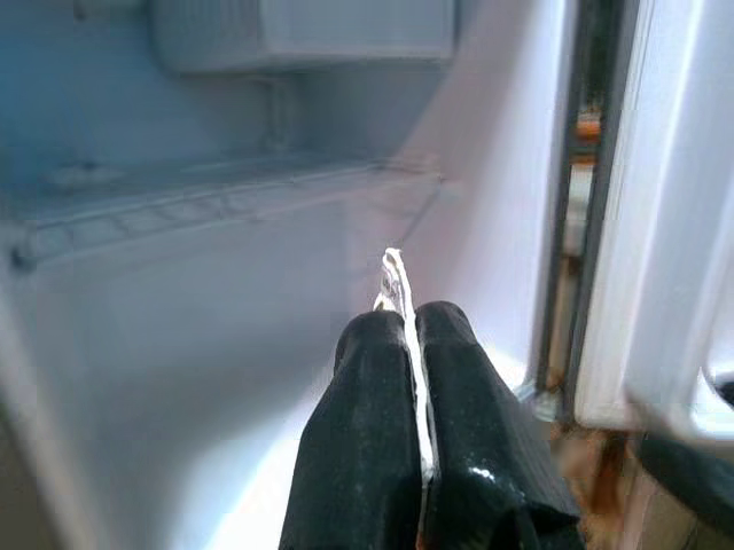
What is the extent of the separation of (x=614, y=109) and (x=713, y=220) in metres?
0.105

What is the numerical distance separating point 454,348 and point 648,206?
1.115 feet

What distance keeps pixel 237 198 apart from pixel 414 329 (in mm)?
307

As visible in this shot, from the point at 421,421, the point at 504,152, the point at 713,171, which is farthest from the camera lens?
the point at 504,152

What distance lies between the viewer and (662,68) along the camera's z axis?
0.313 m

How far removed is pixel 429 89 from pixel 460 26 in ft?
0.212

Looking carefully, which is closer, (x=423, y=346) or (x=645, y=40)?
(x=423, y=346)

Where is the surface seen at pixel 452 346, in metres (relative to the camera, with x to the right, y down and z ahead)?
(0.014, 0.011, 0.076)

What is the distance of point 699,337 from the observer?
13.43 inches

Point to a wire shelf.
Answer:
[207, 201]

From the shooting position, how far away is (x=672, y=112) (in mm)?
316

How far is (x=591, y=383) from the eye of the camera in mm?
417

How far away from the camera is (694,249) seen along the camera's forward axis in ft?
1.084

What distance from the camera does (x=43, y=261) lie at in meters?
0.259

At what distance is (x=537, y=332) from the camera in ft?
1.466

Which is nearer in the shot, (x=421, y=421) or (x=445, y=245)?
(x=421, y=421)

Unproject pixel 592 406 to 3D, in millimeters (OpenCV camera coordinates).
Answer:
(205, 118, 425)

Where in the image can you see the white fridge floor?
(229, 437)

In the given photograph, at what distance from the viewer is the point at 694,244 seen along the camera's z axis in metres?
0.330
